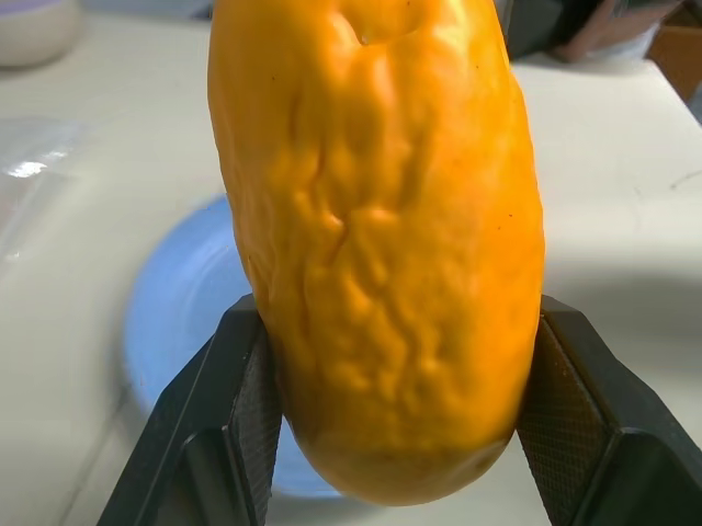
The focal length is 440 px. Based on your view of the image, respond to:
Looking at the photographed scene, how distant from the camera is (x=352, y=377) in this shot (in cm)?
6.3

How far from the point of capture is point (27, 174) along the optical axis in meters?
0.302

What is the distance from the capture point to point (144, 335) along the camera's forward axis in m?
0.208

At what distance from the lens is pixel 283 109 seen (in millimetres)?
59

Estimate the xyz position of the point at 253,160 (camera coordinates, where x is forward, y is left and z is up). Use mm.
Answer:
(63, 14, 15)

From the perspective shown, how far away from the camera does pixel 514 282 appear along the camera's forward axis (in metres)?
0.063

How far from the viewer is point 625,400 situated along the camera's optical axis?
6.0cm

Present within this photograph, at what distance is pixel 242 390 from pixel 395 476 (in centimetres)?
2.9

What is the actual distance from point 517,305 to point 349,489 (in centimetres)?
4.4

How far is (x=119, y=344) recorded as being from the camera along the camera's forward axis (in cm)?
22.6

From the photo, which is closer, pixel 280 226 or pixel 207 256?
pixel 280 226

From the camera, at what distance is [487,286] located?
60 mm

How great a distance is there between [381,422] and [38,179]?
13.50 inches

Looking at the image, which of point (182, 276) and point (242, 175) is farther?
point (182, 276)

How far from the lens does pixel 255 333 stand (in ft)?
0.236

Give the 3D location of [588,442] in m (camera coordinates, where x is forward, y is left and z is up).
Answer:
(0.061, -0.034, -0.025)

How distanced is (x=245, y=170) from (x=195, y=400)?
0.113ft

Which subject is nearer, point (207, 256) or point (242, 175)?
point (242, 175)

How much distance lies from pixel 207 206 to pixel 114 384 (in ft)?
0.373

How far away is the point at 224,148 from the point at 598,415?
0.069m

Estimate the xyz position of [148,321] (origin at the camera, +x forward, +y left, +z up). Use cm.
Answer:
(21.4, 10.1, -2.9)
